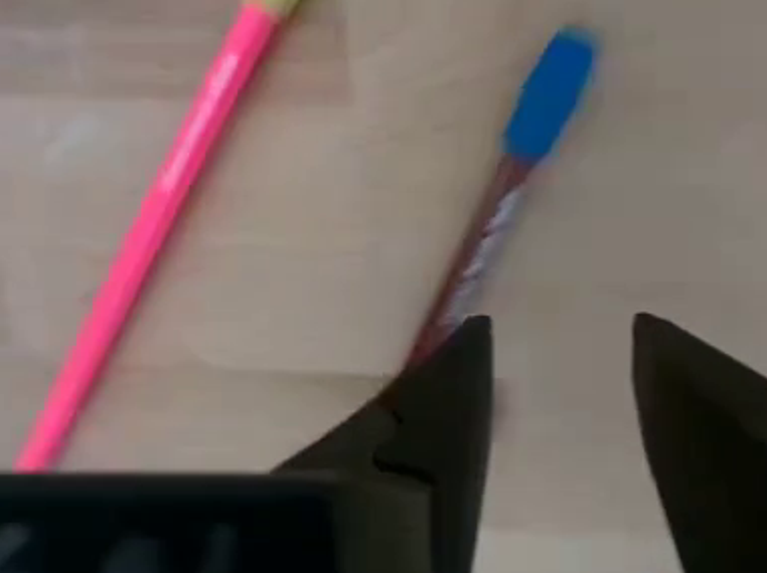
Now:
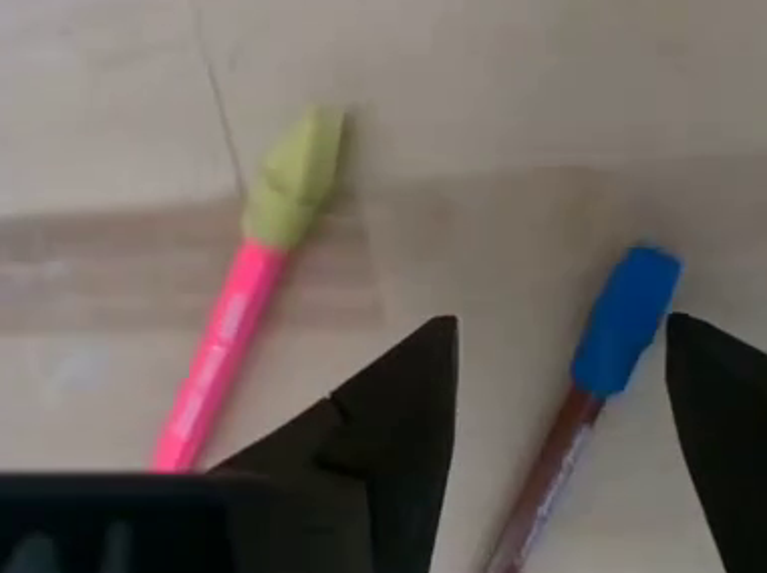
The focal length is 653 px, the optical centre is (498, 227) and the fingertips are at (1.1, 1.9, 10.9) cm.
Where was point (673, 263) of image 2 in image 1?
[588, 51]
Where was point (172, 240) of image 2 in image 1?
[176, 15]
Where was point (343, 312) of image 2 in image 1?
[317, 89]
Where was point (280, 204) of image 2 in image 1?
out of view
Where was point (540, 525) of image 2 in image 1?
[473, 285]
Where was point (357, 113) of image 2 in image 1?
out of view
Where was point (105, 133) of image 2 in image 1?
out of view
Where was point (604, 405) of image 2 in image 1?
[531, 170]
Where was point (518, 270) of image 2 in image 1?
[466, 53]
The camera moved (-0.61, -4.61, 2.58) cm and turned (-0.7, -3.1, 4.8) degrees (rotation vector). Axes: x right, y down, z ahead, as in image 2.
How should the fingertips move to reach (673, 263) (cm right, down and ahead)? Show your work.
Match in image 1: (588, 51)
Lens distortion: small
Corrected for the turn = (588, 51) rotated by (0.7, 3.1, -4.8) degrees = (609, 32)
Shift in y = 32 - 263 = -231 px
Pixels from centre = 32 - 227 = -195 px
Depth = (focal length * move down - pixels from centre * move ahead) / shift = (653 * (-4.61) - (-195) * 2.58) / (-231) = (-3010.33 - (-503.1)) / (-231) = -2507.23 / (-231) = 10.9 cm
Right of the camera = (x - centre x) * depth / focal length = (673 - 498) * 10.9 / 653 = 2.9 cm
Down from the camera = (y - centre y) * depth / focal length = (263 - 227) * 10.9 / 653 = 0.6 cm
Offset = (right, down, depth) - fingertips = (2.9, 0.6, 10.9) - (1.1, 1.9, 10.9) = (1.8, -1.3, 0.0) cm
Between the fingers? maybe
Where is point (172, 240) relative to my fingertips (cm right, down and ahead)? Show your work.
Match in image 1: (176, 15)
Lens distortion: small
Corrected for the turn = (176, 15) rotated by (0.7, 3.1, -4.8) degrees = (201, 37)
Shift in y = 37 - 240 = -203 px
Pixels from centre = 37 - 227 = -190 px
Depth = (focal length * move down - pixels from centre * move ahead) / shift = (653 * (-4.61) - (-190) * 2.58) / (-203) = (-3010.33 - (-490.2)) / (-203) = -2520.13 / (-203) = 12.4 cm
Right of the camera = (x - centre x) * depth / focal length = (172 - 498) * 12.4 / 653 = -6.2 cm
Down from the camera = (y - centre y) * depth / focal length = (240 - 227) * 12.4 / 653 = 0.2 cm
Offset = (right, down, depth) - fingertips = (-6.2, 0.2, 12.4) - (1.1, 1.9, 10.9) = (-7.3, -1.7, 1.5) cm
Between the fingers? no
